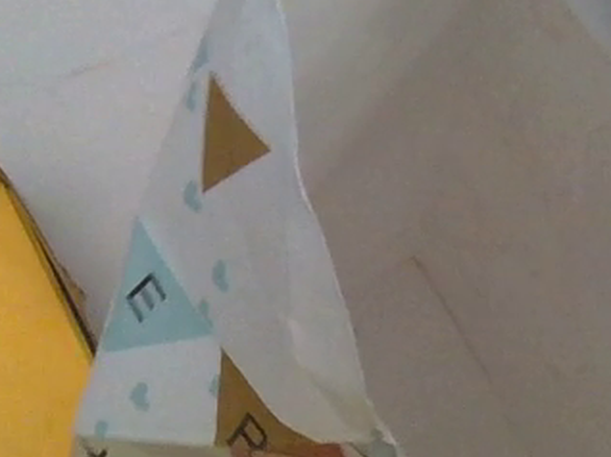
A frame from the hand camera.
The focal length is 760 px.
[request] camera to point (133, 371) longer than camera to point (31, 72)? (Y/N)
[reply] N
[request] Judge whether point (246, 214) lies more than 2 inches away from the camera. (Y/N)
[reply] Y
[request] I want to know how far point (10, 338) is from point (246, 214).
[reply] 8.9 inches
